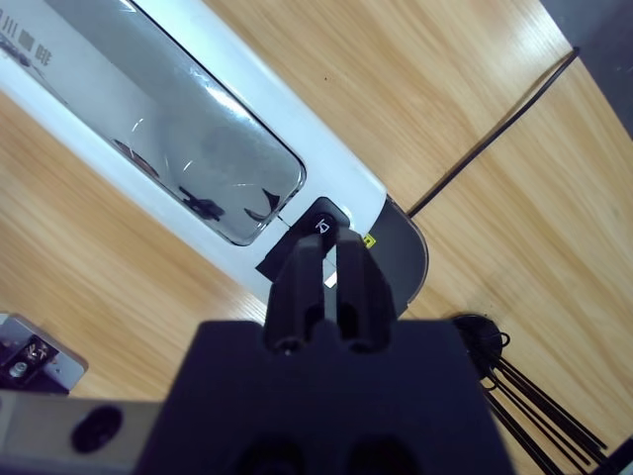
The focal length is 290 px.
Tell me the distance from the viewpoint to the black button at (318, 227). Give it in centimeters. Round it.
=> The camera is 14 cm from the black button at (318, 227).
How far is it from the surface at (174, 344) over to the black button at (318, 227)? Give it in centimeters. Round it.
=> 33 cm
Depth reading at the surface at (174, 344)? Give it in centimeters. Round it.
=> Estimated at 37 cm.
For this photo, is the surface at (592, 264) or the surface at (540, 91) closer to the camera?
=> Pretty sure it's the surface at (540, 91).
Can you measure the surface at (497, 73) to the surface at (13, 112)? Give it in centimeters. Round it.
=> Approximately 54 cm.
